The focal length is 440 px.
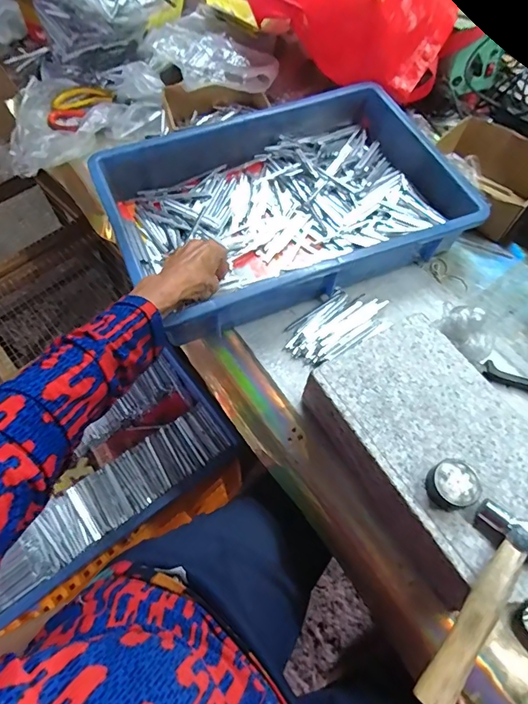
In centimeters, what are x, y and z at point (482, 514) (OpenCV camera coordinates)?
(17.8, 13.3, 35.6)

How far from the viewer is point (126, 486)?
0.67 m

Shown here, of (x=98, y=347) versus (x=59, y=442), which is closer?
(x=59, y=442)

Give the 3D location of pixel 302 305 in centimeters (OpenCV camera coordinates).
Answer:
(4.8, -5.9, 55.3)

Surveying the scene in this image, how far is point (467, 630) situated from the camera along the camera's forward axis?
1.018 ft

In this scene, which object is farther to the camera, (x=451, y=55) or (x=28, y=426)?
(x=451, y=55)

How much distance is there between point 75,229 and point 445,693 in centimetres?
95.0

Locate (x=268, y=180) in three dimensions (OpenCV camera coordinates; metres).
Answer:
(0.006, -0.250, 0.636)

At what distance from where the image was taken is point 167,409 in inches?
30.52

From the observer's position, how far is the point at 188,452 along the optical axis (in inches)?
27.35

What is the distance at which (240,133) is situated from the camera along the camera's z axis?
0.63 meters

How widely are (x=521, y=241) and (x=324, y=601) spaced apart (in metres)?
0.75

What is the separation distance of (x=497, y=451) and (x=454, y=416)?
45 millimetres

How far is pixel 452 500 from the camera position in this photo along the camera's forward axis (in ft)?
1.14

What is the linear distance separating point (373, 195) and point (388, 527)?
1.427 ft

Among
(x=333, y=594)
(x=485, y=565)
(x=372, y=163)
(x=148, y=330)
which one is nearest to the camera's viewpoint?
(x=485, y=565)

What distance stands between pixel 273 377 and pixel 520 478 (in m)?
0.26

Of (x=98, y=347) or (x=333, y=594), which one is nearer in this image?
(x=98, y=347)

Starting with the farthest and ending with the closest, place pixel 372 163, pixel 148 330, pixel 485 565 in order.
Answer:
pixel 372 163 > pixel 148 330 > pixel 485 565

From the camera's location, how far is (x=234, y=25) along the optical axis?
2.278 ft

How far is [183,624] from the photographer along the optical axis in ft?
1.27

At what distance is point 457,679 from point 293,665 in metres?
0.64

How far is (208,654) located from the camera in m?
0.35
